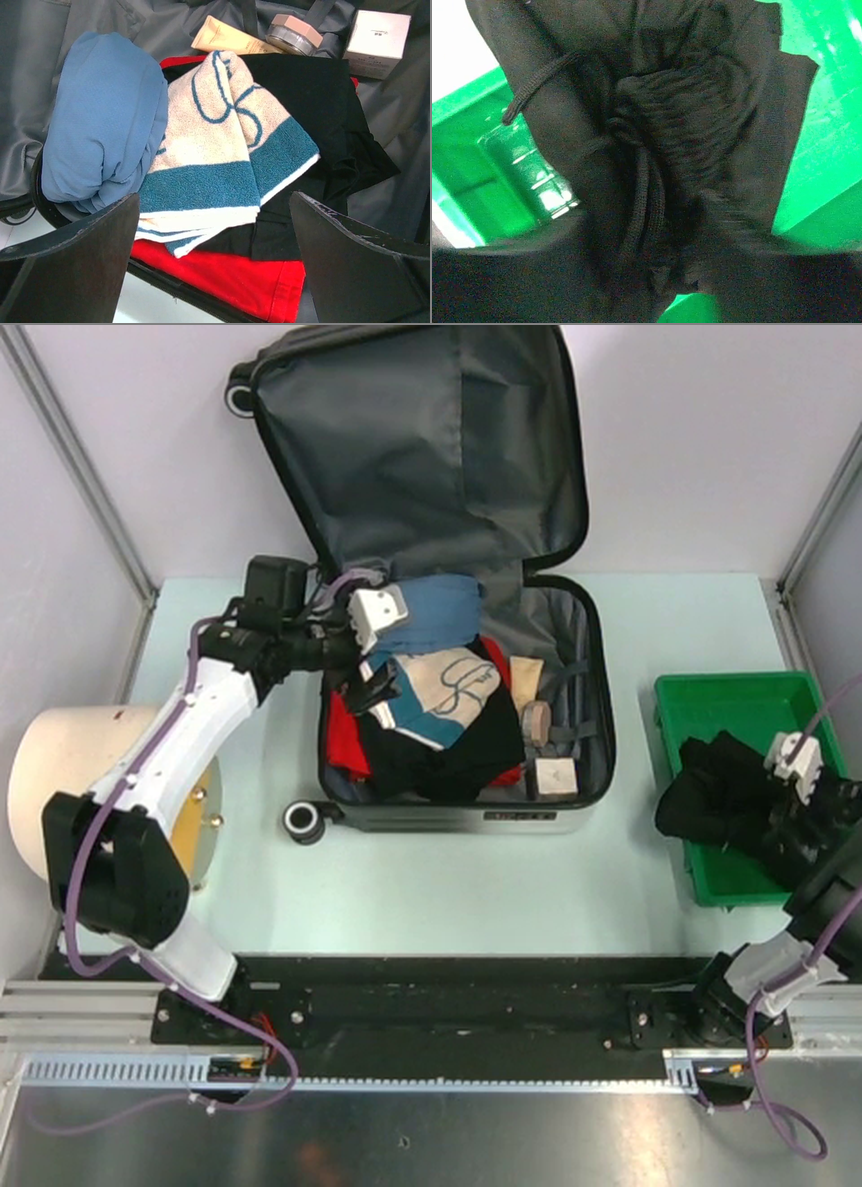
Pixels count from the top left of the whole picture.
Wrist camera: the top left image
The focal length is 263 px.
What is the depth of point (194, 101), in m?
0.283
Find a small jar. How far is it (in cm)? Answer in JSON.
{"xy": [292, 31], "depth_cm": 29.9}
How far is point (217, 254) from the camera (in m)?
0.281
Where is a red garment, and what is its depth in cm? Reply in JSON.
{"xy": [228, 283], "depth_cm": 25.5}
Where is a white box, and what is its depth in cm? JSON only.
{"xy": [377, 33], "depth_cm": 29.9}
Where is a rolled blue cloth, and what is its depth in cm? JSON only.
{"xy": [108, 114], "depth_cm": 24.1}
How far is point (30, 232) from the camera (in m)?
0.432
